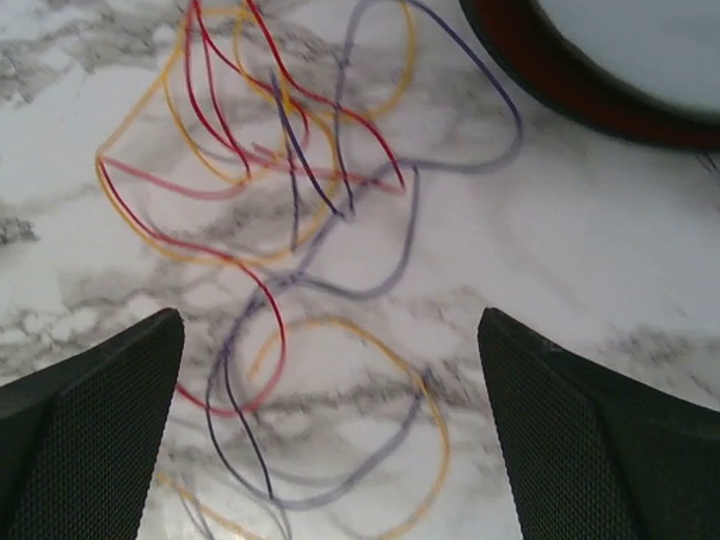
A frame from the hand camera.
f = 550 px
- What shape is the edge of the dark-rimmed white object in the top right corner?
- Its visible edge is a smooth curve, like part of a circle.
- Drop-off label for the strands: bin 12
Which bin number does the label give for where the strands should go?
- The label says the strands should go in bin 12.
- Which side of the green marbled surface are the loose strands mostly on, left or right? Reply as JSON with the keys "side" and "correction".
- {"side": "left", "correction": "The marbled surface is white with grey veining, not green."}
- From where this photo was taken, how far away is the dark-rimmed round white dish at (644, 30)?
- ~0.206 m.
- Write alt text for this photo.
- Red, yellow and purple strands lie tangled on a white and grey marbled surface, with two dark gripper fingers at the lower corners.
